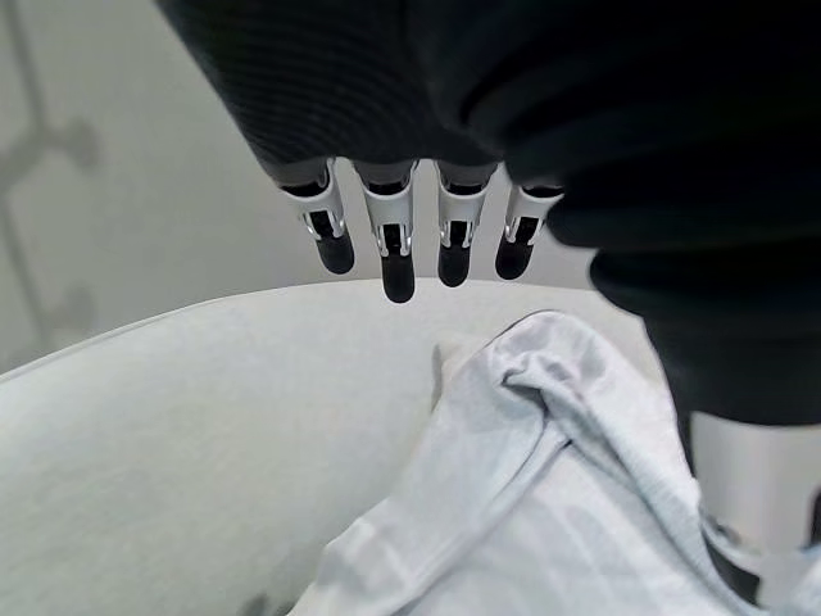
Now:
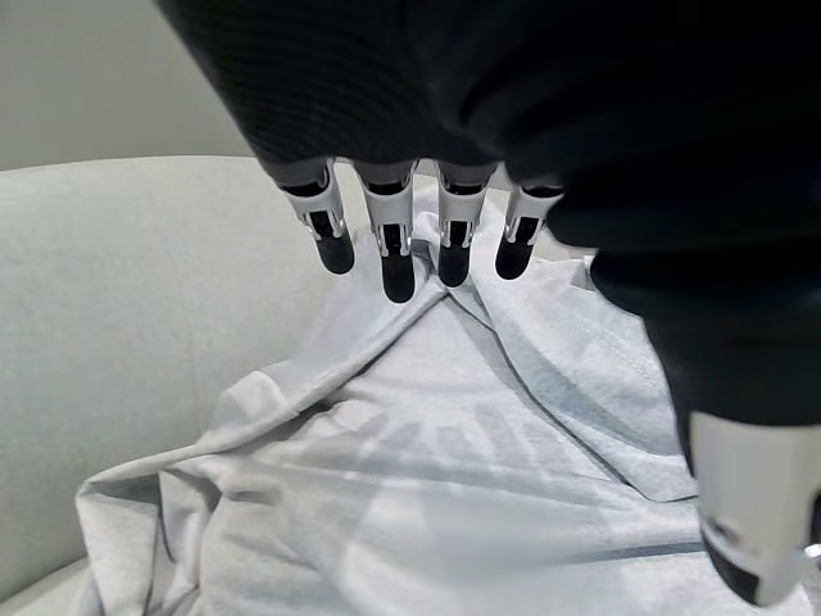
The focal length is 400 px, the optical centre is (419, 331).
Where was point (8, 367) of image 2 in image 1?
[128, 534]
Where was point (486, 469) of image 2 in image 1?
out of view
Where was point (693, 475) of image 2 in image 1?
on the gripper
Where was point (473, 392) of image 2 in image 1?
[630, 578]
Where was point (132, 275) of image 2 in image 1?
[243, 418]
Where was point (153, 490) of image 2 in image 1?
out of view
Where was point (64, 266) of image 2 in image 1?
[183, 418]
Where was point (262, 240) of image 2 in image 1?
[358, 366]
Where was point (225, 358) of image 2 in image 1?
[325, 498]
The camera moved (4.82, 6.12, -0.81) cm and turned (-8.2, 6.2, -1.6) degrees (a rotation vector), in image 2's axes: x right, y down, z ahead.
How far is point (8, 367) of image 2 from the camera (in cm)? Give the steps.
Same point in image 1: (128, 534)
Lens distortion: small
Corrected for the turn = (128, 534) rotated by (8.2, -6.2, 1.6) degrees = (72, 472)
Disparity in y = 472 − 367 = 105 px
Pixels from centre = 472 − 331 = 141 px
Depth = (focal length × move down − pixels from centre × move ahead) / disparity = (400 × 6.12 − 141 × (-0.81)) / 105 = (2448 − (-114.21)) / 105 = 2562.21 / 105 = 24.4 cm
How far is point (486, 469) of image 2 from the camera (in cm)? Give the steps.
Same point in image 1: out of view, so can't triangulate
Depth by eye ≈ 20.4 cm
